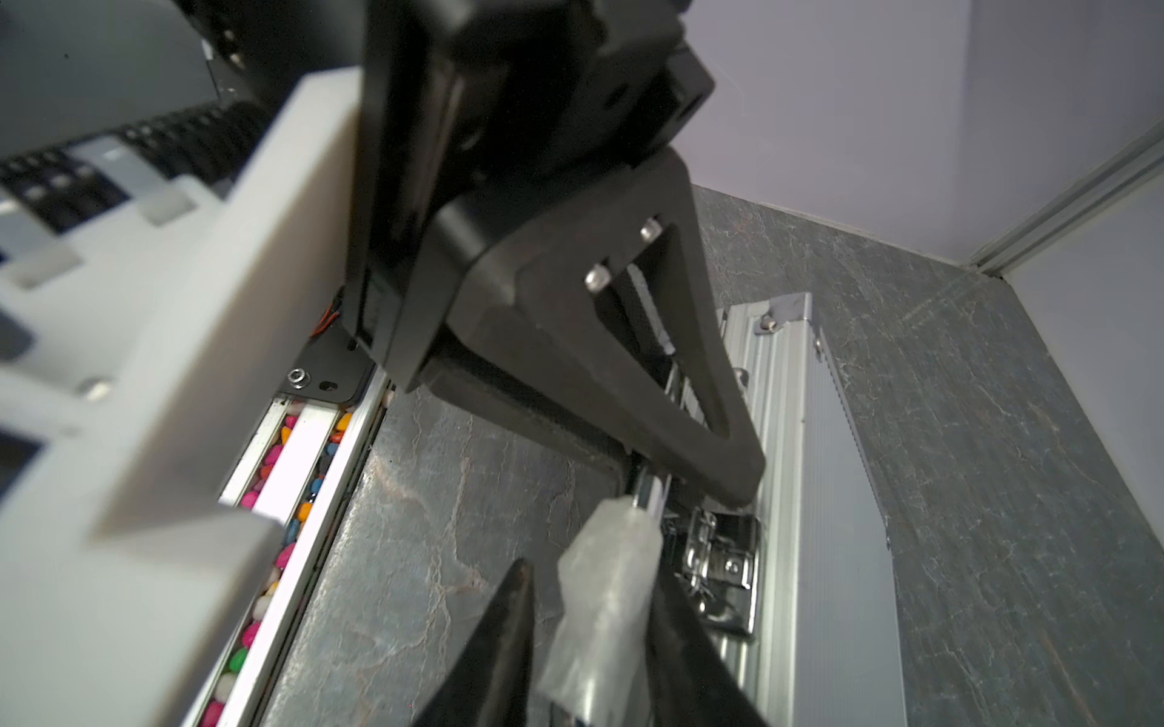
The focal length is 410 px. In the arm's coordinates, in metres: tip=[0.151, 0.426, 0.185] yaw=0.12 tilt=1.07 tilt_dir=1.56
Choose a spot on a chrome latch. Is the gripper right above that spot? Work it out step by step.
Chrome latch: at (725, 566)
Spot straight below the gripper: (587, 585)
Offset right in the picture ≈ 0.034 m
Offset up in the picture ≈ 0.004 m
Picture right, in the arm's axes = (cos(yaw), sin(yaw)) = (cos(0.12), sin(0.12)) = (0.993, 0.120)
Picture up, in the arm's axes = (-sin(yaw), cos(yaw)) = (-0.120, 0.993)
Move = offset right × picture right + offset up × picture up = 0.034 × (0.993, 0.120) + 0.004 × (-0.120, 0.993) = (0.033, 0.008) m
Goal = tip + move = (0.151, 0.426) + (0.033, 0.008) = (0.184, 0.434) m
Distance to move = √(0.033² + 0.008²) = 0.034 m
Lined up (within 0.02 m)? 0.034 ≥ 0.02, so no
